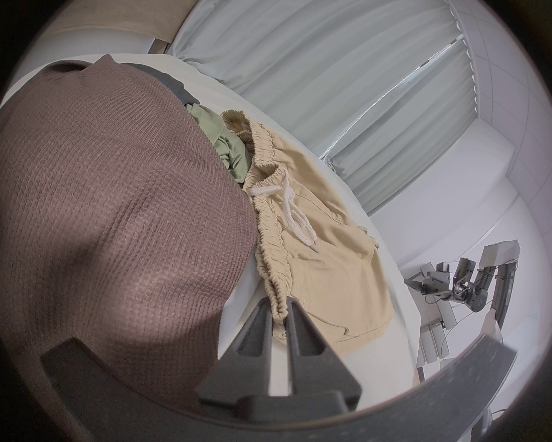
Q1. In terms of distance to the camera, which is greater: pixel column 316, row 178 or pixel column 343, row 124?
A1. Pixel column 343, row 124

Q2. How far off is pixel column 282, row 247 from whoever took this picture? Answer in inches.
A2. Roughly 5.0 in

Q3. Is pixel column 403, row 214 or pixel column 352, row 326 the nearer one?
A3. Pixel column 352, row 326

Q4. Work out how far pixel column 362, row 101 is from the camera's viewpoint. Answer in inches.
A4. Roughly 34.6 in

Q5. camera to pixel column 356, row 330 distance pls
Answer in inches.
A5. Roughly 5.9 in

